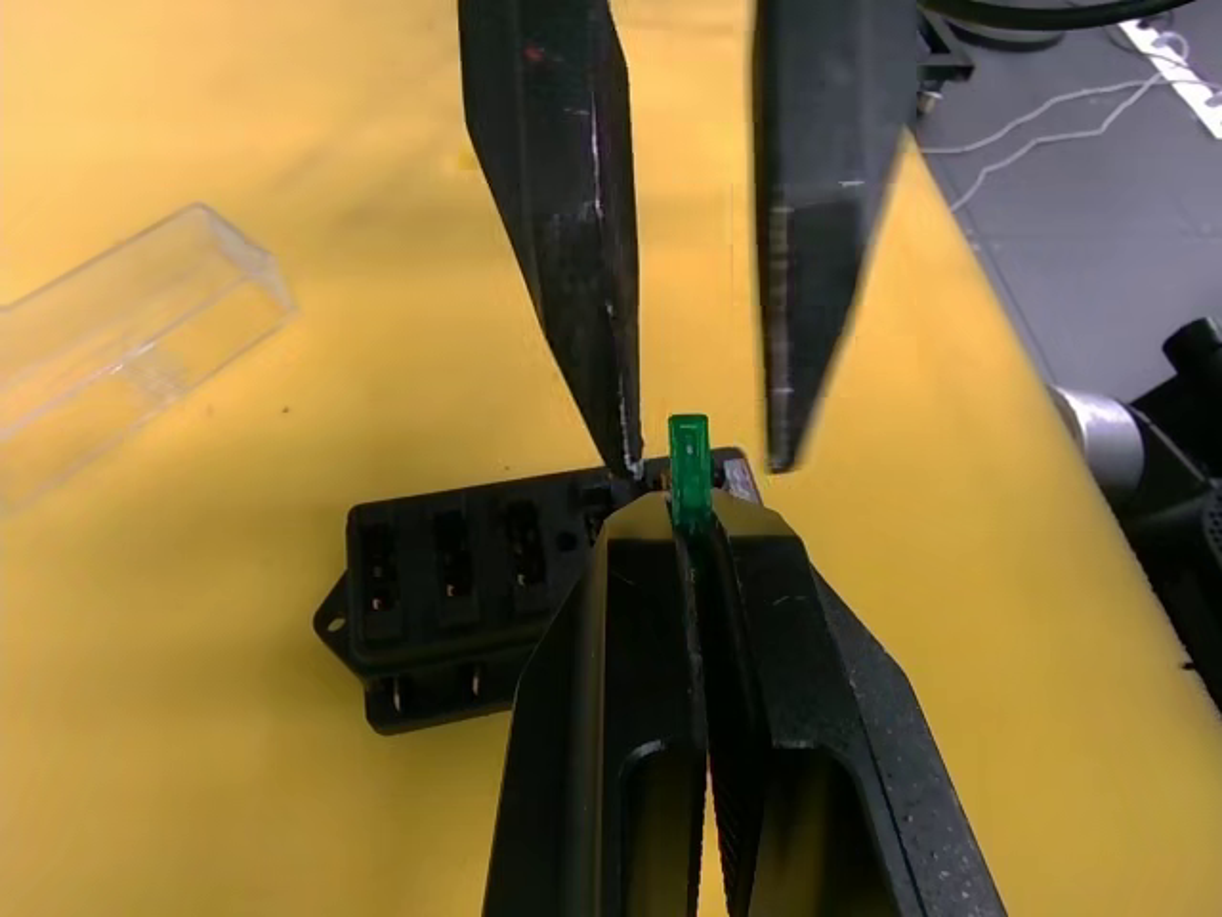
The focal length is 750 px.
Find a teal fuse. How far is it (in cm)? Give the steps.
Pixel: (690, 428)
Endpoints: (689, 415), (692, 531)
Size in pixels = √((692 - 689)² + (531 - 415)²) = 116 px
Real size ≈ 1.3 cm
Depth = focal length · real size / size in pixels = 750 · 1.3 / 116 = 8.4 cm
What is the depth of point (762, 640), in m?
0.065
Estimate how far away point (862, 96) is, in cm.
7.0
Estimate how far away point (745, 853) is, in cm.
6.4
